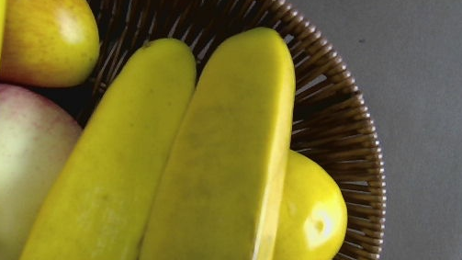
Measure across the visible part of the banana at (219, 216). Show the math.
Physical size ≈ 3.9 cm
Edges: (152, 207), (277, 225)
Apparent size = √((277 - 152)² + (225 - 207)²) = 126 px
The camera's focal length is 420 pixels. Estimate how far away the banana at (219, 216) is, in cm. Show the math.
Distance from the camera = focal length × physical size / apparent size = 420 × 3.9 / 126 = 13.0 cm
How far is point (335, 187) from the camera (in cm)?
17.2
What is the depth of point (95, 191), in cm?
13.7
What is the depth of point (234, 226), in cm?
12.2
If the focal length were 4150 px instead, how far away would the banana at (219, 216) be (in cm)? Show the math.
Distance from the camera = focal length × physical size / apparent size = 4150 × 3.9 / 126 = 128.5 cm
